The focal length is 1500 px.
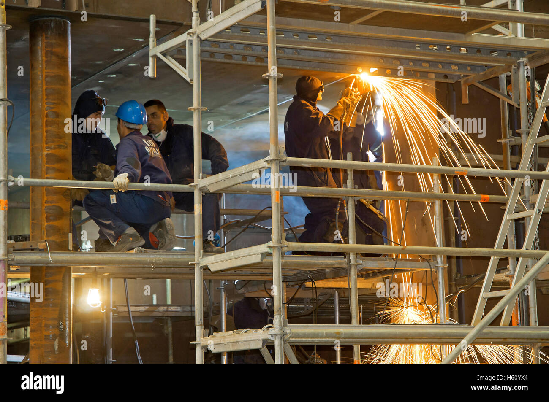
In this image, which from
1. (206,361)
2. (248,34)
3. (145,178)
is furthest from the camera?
(206,361)

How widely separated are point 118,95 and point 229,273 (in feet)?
22.2

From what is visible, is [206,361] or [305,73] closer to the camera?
[305,73]

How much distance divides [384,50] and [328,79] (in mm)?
6933

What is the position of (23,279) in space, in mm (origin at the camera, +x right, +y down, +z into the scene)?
(-4241, 1325, 25297)

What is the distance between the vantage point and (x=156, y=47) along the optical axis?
1221 centimetres

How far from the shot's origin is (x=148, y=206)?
13492 mm

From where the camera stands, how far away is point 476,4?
16.9 m

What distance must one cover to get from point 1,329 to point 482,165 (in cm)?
864

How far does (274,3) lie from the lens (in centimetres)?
955

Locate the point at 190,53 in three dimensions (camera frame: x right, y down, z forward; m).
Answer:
(-0.63, -1.11, 11.24)

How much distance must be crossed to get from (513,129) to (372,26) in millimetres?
7117

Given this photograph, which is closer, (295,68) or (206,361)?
(295,68)

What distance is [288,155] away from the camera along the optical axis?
15.0 meters

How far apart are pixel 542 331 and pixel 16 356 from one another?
1413 cm

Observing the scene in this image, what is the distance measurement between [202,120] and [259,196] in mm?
5876

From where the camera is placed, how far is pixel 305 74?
16.6 metres

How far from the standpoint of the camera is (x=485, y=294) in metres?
12.3

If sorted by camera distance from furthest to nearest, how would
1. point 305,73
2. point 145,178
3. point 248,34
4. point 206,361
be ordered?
point 206,361 > point 305,73 > point 145,178 > point 248,34

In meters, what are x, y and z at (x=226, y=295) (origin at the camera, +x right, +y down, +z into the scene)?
(-0.60, 1.21, 19.06)

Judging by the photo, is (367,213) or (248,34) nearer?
(248,34)

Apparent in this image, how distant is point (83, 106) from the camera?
14.6m

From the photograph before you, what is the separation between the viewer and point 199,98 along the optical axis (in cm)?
1037
